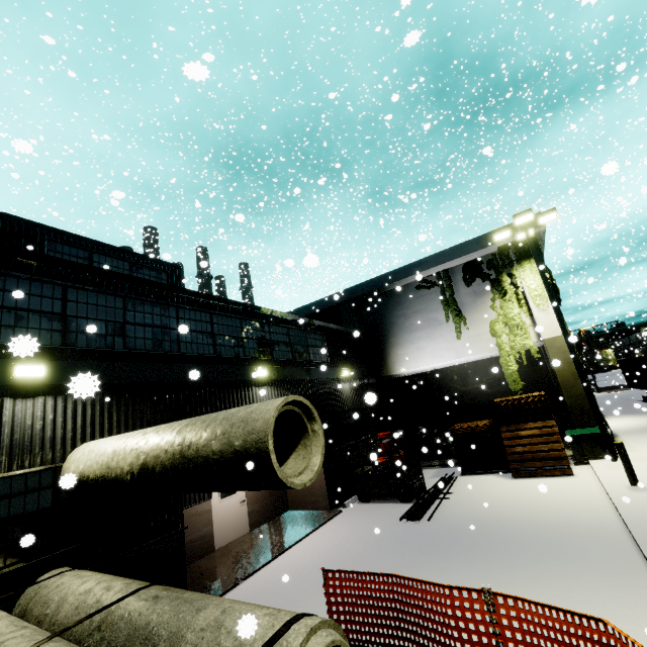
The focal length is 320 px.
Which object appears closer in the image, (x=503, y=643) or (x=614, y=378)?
(x=503, y=643)

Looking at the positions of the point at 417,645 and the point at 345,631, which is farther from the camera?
the point at 345,631

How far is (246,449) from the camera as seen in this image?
365 cm

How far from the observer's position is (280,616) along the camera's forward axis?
3.06m

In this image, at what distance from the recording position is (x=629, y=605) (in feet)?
16.3

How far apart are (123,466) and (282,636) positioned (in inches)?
139

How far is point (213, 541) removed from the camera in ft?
33.6

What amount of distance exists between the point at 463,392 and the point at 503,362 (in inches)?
205

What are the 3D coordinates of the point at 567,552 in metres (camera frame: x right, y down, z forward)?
(5.04, 4.73, 6.68)

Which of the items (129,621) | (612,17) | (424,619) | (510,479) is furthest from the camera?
(510,479)

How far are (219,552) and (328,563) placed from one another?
155 inches

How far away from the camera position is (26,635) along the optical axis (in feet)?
11.7

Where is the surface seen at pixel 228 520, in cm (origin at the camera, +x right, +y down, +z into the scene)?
(-319, 663, 1091)

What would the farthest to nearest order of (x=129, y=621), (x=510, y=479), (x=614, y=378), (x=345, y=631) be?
(x=614, y=378) → (x=510, y=479) → (x=345, y=631) → (x=129, y=621)

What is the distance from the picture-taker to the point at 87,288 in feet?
24.6

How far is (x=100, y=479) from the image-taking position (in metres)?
5.34

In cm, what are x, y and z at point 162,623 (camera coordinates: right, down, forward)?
(-171, 317, 343)

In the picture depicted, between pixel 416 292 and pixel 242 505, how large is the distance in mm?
13872

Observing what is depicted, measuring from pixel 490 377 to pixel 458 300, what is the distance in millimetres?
5818

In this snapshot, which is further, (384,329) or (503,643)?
(384,329)

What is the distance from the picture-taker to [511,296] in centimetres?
1614

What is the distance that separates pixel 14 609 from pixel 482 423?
49.9 feet

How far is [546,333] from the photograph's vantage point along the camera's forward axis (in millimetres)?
14805
